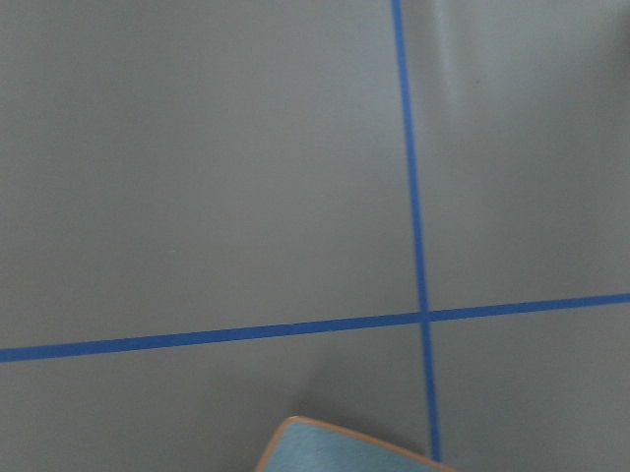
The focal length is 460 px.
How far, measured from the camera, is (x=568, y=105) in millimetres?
538

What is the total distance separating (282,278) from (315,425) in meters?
0.131

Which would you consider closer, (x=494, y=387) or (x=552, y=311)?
(x=494, y=387)

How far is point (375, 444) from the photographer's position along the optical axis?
1.182 ft

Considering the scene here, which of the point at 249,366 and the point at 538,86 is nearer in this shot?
the point at 249,366

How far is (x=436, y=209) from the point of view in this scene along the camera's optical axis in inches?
18.54

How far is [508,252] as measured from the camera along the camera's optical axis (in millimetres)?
485

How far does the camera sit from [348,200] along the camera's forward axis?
1.468 ft

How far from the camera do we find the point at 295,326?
415 millimetres

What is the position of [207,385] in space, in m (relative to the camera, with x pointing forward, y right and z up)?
(0.387, -0.091, -0.125)

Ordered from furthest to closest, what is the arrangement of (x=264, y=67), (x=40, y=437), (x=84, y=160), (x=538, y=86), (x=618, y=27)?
1. (x=618, y=27)
2. (x=538, y=86)
3. (x=264, y=67)
4. (x=84, y=160)
5. (x=40, y=437)

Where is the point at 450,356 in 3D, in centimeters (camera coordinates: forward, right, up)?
(44.9, 13.3, -11.6)

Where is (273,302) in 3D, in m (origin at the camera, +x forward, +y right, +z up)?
(0.413, -0.038, -0.058)

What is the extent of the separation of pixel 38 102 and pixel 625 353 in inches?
25.17

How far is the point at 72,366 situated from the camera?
14.31 inches

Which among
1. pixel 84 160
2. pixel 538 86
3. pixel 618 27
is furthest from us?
pixel 618 27

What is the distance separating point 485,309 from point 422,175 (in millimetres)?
152

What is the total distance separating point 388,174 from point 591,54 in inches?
12.84

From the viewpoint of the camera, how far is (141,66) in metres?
0.415

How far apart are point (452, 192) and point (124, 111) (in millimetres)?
328

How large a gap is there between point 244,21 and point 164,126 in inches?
5.33

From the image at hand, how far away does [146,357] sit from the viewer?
37.8 centimetres

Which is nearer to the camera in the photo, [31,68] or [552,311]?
[31,68]
